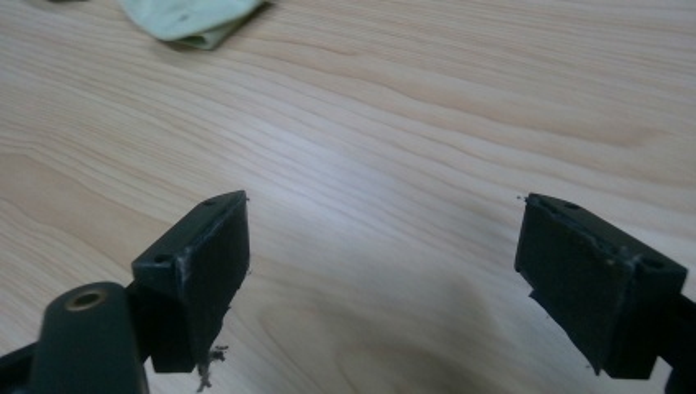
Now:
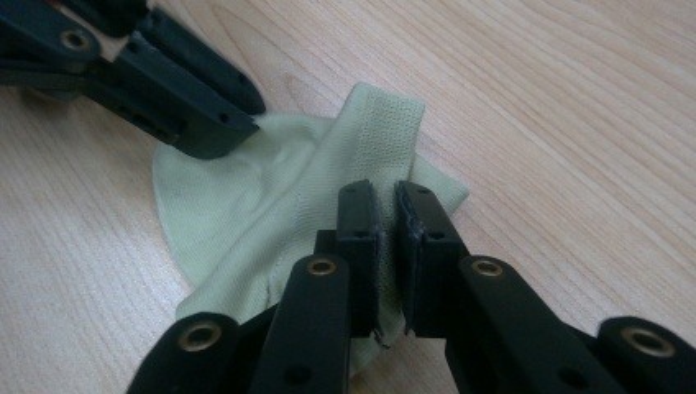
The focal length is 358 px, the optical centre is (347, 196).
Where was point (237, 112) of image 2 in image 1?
moved
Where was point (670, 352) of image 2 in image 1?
on the gripper
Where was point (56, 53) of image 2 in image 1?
moved
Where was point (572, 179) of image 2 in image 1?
[109, 109]
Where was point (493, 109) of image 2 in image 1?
[65, 89]
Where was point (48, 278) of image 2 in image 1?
out of view
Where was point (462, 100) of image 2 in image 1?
[43, 92]
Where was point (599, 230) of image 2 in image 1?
[120, 131]
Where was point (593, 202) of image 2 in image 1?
[120, 117]
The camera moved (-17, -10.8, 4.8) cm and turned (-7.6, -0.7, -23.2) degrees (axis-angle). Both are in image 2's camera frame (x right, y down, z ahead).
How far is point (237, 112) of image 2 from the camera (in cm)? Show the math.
Match in image 1: it moved, so can't triangulate
Depth ≈ 10.5 cm
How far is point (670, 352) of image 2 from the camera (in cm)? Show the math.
Match in image 1: it moves with the camera, so can't triangulate
Depth ≈ 5.1 cm
